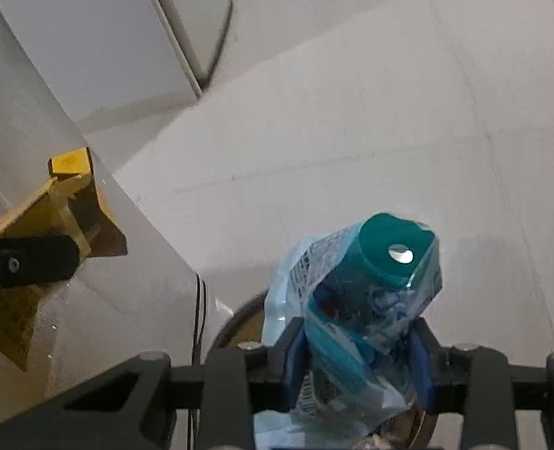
### How far is pixel column 519, row 129 from where the picture was taken?
83.5 centimeters.

### Could you estimate how far pixel column 228, row 82 is from the camera?
119.7 centimeters.

### Where in the image can you see a crumpled light-blue plastic wrapper? Write "None" for anything that's not in the picture.
column 364, row 312

